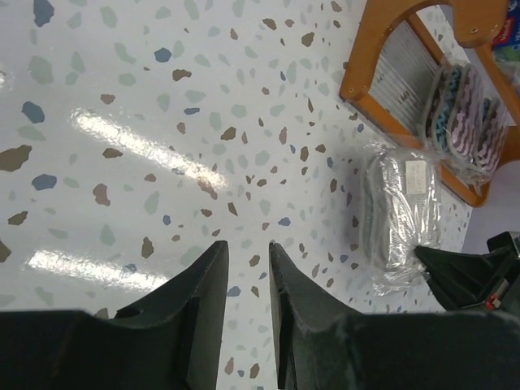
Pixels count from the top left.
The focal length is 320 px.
* **fingertip distance (the label seen at (x=416, y=168)):** 12.8 inches
